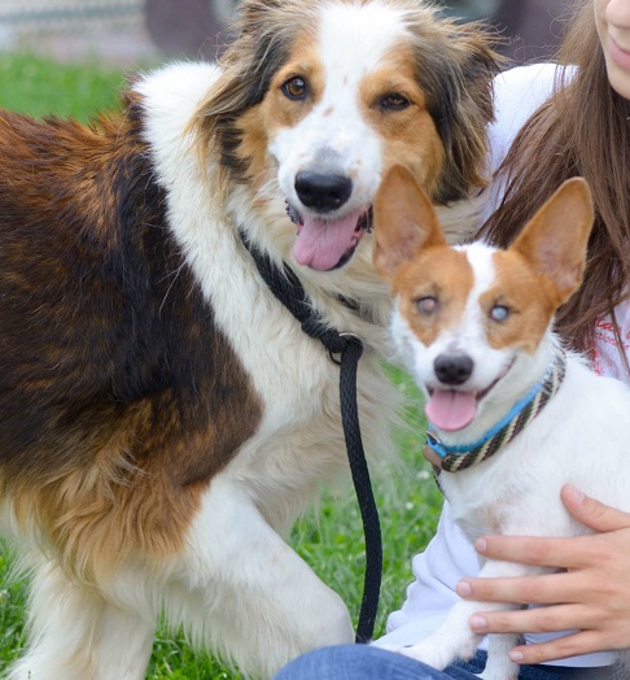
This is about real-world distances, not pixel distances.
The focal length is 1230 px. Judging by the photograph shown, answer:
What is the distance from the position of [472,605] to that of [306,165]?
0.91 metres

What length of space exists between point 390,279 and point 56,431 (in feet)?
3.62

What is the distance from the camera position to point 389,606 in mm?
3308

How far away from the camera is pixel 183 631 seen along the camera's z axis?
9.70ft

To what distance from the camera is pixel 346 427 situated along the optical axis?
259cm

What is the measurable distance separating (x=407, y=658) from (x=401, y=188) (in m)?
0.77

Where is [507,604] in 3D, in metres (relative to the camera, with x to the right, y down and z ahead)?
(0.32, 0.43, 2.02)

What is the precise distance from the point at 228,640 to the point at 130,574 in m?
0.27

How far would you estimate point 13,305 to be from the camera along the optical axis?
8.92ft

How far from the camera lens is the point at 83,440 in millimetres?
2742

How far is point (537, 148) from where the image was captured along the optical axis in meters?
2.62

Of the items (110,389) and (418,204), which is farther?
(110,389)

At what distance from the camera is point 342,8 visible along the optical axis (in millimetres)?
2645

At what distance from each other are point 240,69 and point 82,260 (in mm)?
546

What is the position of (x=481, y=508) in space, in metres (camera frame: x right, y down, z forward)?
(0.28, 0.28, 2.05)

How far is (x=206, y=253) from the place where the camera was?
271 cm

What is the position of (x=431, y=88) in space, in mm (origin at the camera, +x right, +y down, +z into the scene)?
(248, -536, 2642)

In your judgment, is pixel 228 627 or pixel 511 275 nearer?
pixel 511 275

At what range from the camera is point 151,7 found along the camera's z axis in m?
8.87

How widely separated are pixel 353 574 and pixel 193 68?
1462mm

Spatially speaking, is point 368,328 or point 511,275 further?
point 368,328
